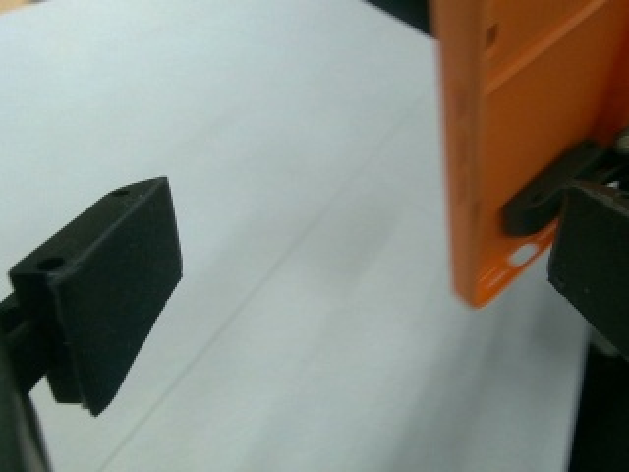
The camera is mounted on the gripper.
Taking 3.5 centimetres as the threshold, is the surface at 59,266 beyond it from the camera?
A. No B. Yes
B
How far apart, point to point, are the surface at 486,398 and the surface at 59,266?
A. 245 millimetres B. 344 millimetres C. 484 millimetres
A
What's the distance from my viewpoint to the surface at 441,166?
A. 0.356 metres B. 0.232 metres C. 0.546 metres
A
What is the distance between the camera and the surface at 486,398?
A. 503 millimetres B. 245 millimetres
B
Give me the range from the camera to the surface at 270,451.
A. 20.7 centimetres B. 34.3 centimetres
A
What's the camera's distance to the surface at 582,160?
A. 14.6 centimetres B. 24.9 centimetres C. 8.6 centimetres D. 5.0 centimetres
A
